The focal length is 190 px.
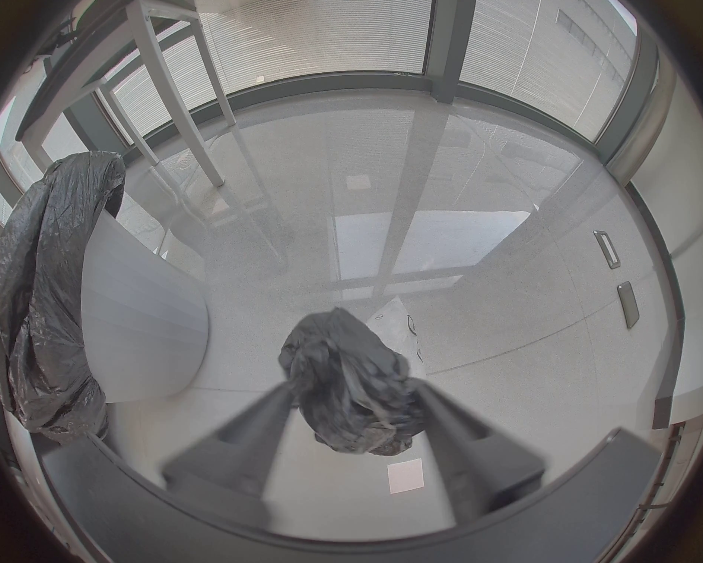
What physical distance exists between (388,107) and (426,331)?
625mm

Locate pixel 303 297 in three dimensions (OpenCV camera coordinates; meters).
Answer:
(-0.058, 0.020, 0.228)

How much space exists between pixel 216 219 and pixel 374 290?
29.9cm

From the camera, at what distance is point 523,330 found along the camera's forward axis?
0.650 ft

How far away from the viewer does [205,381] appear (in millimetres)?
190

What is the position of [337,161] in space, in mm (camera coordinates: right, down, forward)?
(-27, -230, 333)

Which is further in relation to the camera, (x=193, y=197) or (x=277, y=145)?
(x=277, y=145)

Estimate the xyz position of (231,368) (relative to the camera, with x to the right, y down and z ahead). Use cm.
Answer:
(-14.6, 10.6, 19.7)

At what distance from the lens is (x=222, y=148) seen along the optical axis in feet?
1.314

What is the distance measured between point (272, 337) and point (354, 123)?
508 mm

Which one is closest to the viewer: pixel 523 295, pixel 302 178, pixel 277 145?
pixel 523 295

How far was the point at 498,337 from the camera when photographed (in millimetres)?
198

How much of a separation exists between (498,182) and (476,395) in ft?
1.297

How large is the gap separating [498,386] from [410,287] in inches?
6.40

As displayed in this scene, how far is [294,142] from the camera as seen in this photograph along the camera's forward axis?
37.4cm

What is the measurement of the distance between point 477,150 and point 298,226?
17.99 inches

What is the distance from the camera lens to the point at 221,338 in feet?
0.694

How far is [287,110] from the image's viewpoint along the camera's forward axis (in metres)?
0.468

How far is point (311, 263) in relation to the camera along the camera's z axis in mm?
246

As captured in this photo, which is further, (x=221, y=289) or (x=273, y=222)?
(x=273, y=222)

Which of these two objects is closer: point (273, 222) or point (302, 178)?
point (273, 222)

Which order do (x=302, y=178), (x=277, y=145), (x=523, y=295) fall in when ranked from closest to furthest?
(x=523, y=295), (x=302, y=178), (x=277, y=145)

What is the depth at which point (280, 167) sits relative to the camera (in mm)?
335
